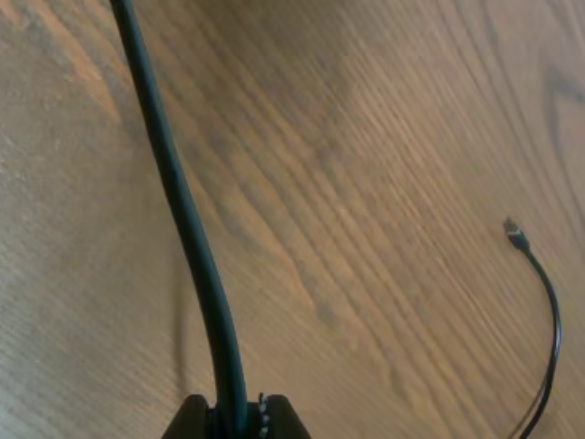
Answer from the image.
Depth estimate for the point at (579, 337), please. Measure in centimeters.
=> 46.7 cm
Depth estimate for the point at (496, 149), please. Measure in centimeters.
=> 38.7 cm
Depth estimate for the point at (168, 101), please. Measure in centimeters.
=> 26.5 cm
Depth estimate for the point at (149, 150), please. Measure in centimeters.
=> 26.3 cm
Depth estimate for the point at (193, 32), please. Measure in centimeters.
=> 26.7 cm
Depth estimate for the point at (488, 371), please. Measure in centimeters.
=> 41.4 cm
